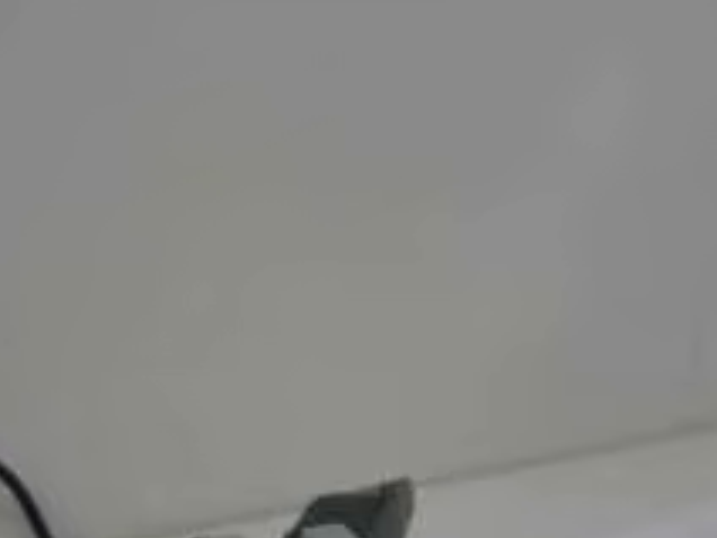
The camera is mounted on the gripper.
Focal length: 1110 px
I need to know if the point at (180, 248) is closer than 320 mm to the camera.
no
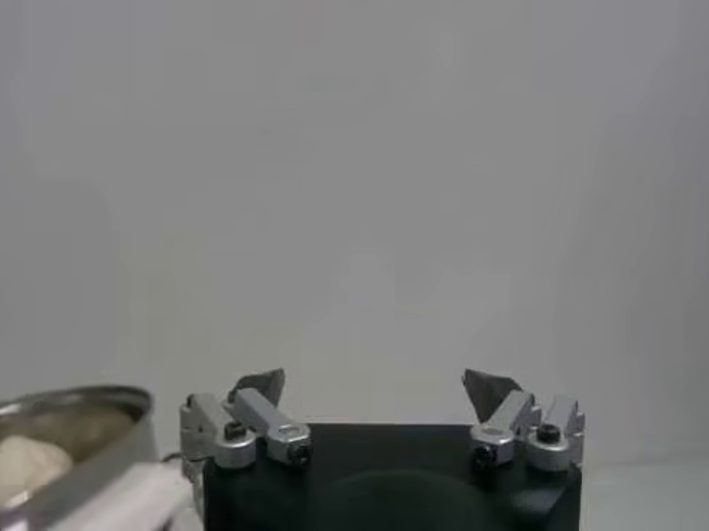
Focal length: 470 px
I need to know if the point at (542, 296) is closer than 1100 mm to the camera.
yes
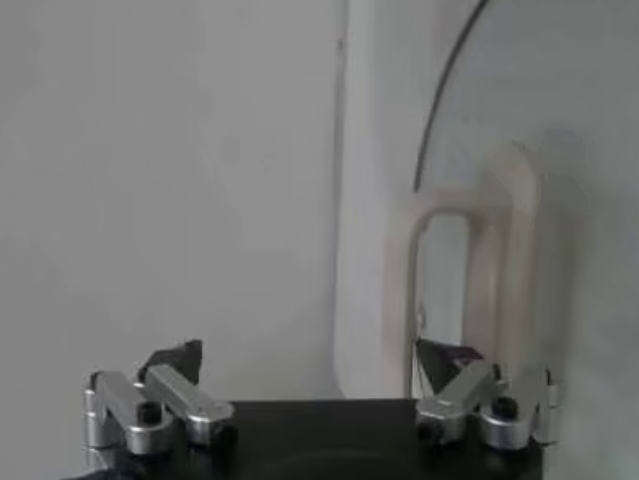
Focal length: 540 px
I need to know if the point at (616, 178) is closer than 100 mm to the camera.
no
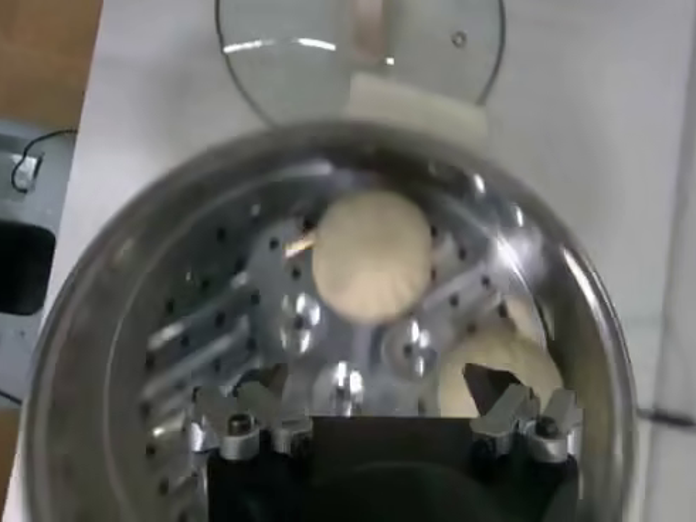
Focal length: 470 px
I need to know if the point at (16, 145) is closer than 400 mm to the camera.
no
